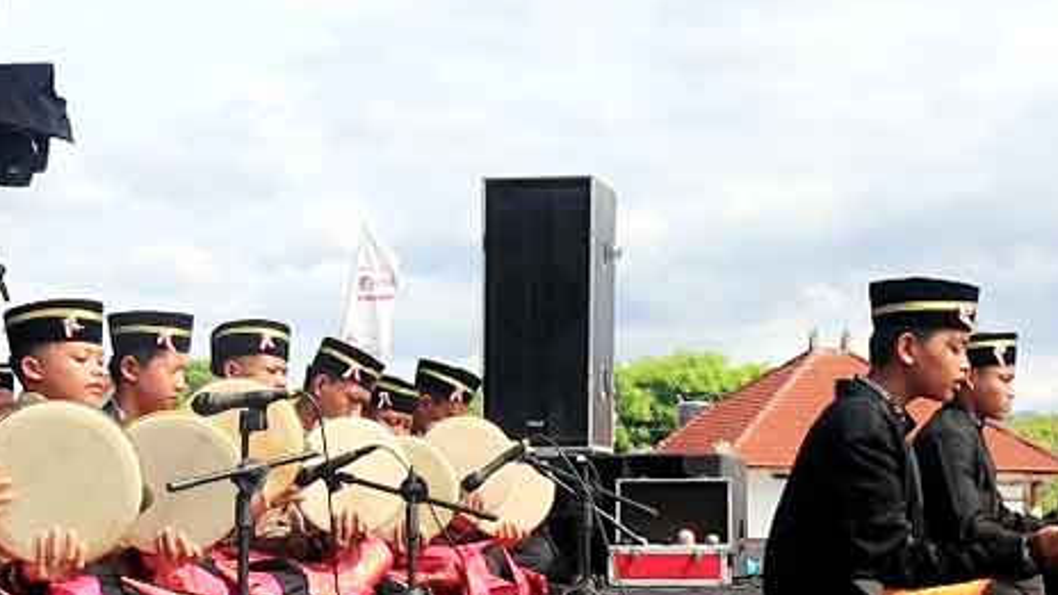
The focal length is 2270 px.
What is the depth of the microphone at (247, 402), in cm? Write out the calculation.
Opposite edges: (191, 401), (289, 397)
True size across the line of sight ≈ 27.8 cm
Size in pixels = √((289 − 191)² + (401 − 397)²) = 98 px
Depth = focal length × true size / size in pixels = 2270 × 27.8 / 98 = 643.9 cm
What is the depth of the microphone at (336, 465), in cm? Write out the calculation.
Opposite edges: (298, 486), (380, 444)
True size across the line of sight ≈ 28.3 cm
Size in pixels = √((380 − 298)² + (486 − 444)²) = 92 px
Depth = focal length × true size / size in pixels = 2270 × 28.3 / 92 = 698.3 cm
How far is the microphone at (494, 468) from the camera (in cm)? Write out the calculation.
Opposite edges: (461, 488), (527, 444)
True size across the line of sight ≈ 27.6 cm
Size in pixels = √((527 − 461)² + (488 − 444)²) = 79 px
Depth = focal length × true size / size in pixels = 2270 × 27.6 / 79 = 793.1 cm
